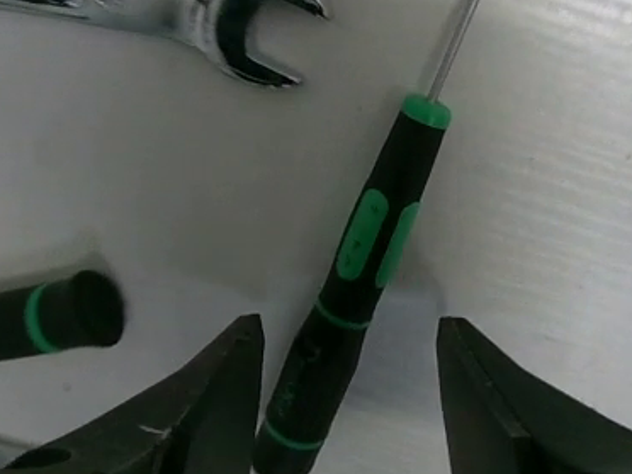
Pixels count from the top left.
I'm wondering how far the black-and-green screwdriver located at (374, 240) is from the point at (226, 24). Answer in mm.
Roughly 51 mm in a straight line.
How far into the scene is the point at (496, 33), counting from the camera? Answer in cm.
Its depth is about 12.6 cm.
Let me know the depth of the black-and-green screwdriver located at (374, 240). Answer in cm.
Its depth is about 13.6 cm.
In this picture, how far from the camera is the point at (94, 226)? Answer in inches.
Close to 6.2 in.
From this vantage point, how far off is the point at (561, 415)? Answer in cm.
The point at (561, 415) sits about 8.7 cm away.
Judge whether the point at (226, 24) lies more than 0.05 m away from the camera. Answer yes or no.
Yes.
